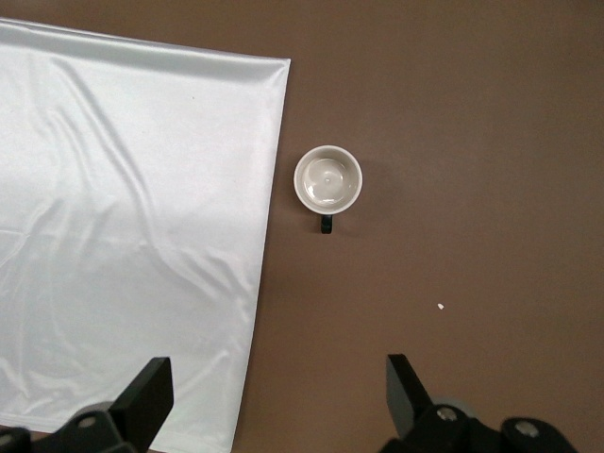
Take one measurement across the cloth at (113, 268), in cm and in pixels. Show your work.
Actual size ~ 63.4 cm
Opposite edges: (95, 402), (144, 42)
Apparent size = sqrt((144 - 95)**2 + (402 - 42)**2) = 363 px
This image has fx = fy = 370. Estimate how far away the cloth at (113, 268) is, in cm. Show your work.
Distance = focal length * actual size / apparent size = 370 * 63.4 / 363 = 64.6 cm
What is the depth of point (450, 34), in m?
0.557
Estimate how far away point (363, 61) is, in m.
0.570
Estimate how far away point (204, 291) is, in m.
0.623
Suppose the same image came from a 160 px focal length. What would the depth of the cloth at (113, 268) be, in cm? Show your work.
Distance = focal length * actual size / apparent size = 160 * 63.4 / 363 = 27.9 cm
